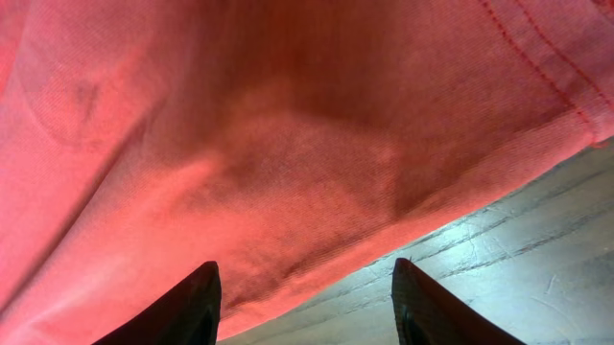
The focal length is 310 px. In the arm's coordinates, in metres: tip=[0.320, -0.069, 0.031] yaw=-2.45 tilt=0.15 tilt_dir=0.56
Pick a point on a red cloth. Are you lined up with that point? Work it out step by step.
Red cloth: pixel (259, 135)
Where the gripper would land: (317, 221)
Offset right in the image ≈ -0.024 m
Offset up in the image ≈ 0.034 m
Image right, in the arm's axes = (cos(yaw), sin(yaw)) = (cos(-2.45), sin(-2.45)) = (-0.770, -0.638)
Image up, in the arm's axes = (-sin(yaw), cos(yaw)) = (0.638, -0.770)
Move = offset right × image right + offset up × image up = -0.024 × (-0.770, -0.638) + 0.034 × (0.638, -0.770) = (0.040, -0.011) m
New position = tip + move = (0.320, -0.069) + (0.040, -0.011) = (0.360, -0.080) m
Distance to move = √(0.040² + (-0.011)²) = 0.041 m
Lined up (within 0.02 m)? 0.041 ≥ 0.02, so no
